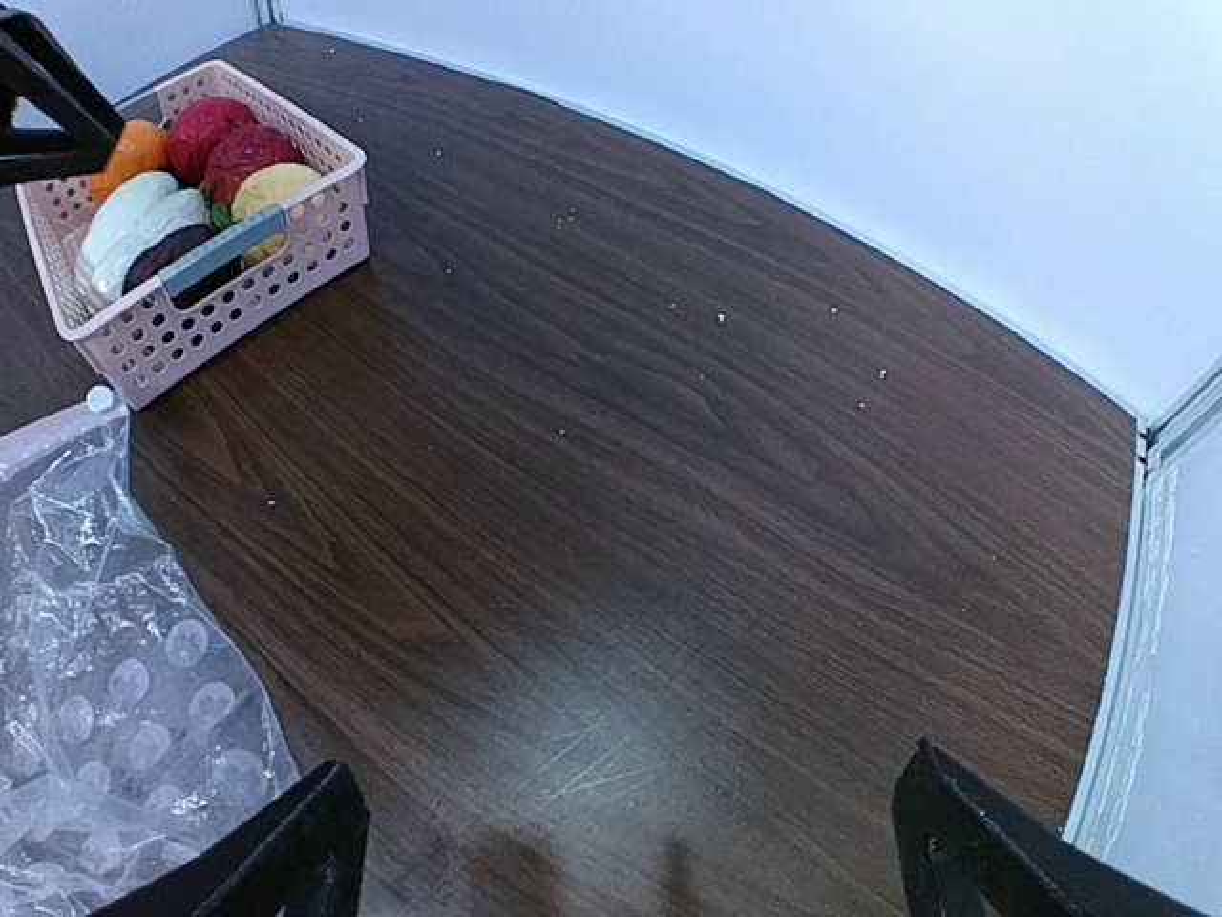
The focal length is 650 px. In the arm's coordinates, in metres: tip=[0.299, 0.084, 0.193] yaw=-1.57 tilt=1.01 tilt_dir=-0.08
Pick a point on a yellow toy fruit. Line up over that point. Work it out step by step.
Yellow toy fruit: pixel (287, 180)
Going straight down, the gripper lands at: (579, 827)
Offset right in the image ≈ -0.196 m
Offset up in the image ≈ 0.328 m
Image right, in the arm's axes = (cos(yaw), sin(yaw)) = (cos(-1.57), sin(-1.57)) = (0.001, -1.000)
Image up, in the arm's axes = (-sin(yaw), cos(yaw)) = (1.000, 0.001)
Move = offset right × image right + offset up × image up = -0.196 × (0.001, -1.000) + 0.328 × (1.000, 0.001) = (0.328, 0.196) m
Goal = tip + move = (0.299, 0.084) + (0.328, 0.196) = (0.627, 0.280) m
Length of the move = √(0.328² + 0.196²) = 0.382 m
Lined up to begin with (within 0.02 m)? 0.382 ≥ 0.02, so no
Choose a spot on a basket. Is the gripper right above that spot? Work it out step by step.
Basket: pixel (146, 342)
Going straight down, the gripper lands at: (579, 827)
Offset right in the image ≈ -0.260 m
Offset up in the image ≈ 0.217 m
Image right, in the arm's axes = (cos(yaw), sin(yaw)) = (cos(-1.57), sin(-1.57)) = (0.001, -1.000)
Image up, in the arm's axes = (-sin(yaw), cos(yaw)) = (1.000, 0.001)
Move = offset right × image right + offset up × image up = -0.260 × (0.001, -1.000) + 0.217 × (1.000, 0.001) = (0.217, 0.260) m
Goal = tip + move = (0.299, 0.084) + (0.217, 0.260) = (0.516, 0.344) m
Length of the move = √(0.217² + 0.260²) = 0.339 m
Lined up (within 0.02 m)? 0.339 ≥ 0.02, so no
